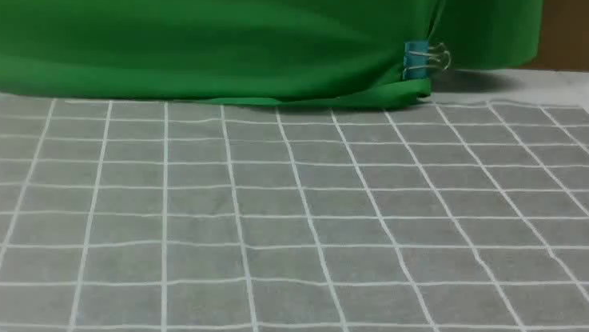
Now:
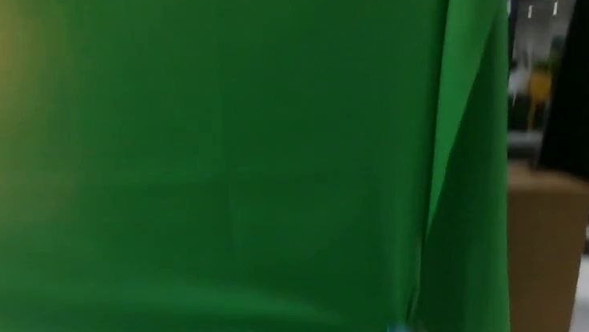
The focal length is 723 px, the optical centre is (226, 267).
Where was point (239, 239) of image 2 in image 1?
out of view
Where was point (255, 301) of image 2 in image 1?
[259, 8]
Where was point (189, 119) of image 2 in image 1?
out of view
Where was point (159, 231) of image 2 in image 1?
out of view
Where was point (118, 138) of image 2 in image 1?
out of view
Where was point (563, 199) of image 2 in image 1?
out of view
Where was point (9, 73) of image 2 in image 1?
out of view
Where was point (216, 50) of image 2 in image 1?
out of view
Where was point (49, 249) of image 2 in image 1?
out of view
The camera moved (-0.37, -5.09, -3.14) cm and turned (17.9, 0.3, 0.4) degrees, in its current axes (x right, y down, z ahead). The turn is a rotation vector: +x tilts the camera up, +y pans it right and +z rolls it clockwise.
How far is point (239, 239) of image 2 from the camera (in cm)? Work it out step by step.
Same point in image 1: out of view, so can't triangulate
Depth by eye ≈ 66.4 cm
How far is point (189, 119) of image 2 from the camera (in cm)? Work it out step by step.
Same point in image 1: out of view, so can't triangulate
Depth by eye ≈ 62.7 cm
